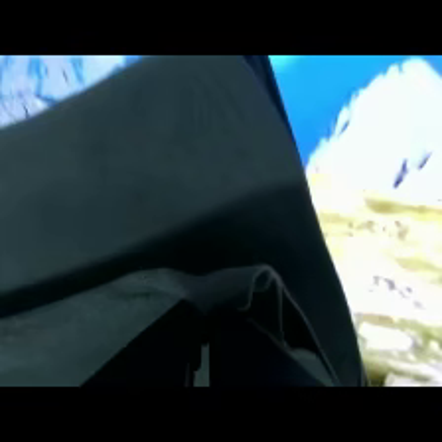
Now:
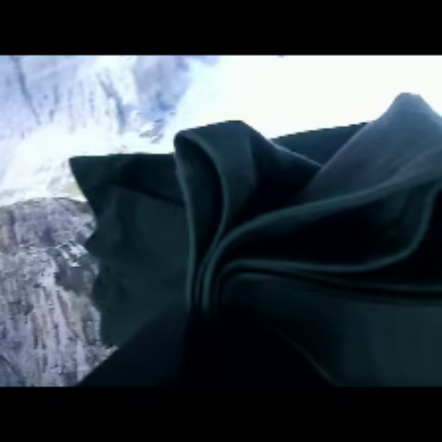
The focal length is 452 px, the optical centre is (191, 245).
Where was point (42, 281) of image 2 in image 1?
out of view
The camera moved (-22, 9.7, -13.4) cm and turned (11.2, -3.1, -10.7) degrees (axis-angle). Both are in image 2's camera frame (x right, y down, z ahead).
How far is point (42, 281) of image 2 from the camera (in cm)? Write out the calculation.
In image 1: out of view, so can't triangulate
Depth ~ 62.8 cm
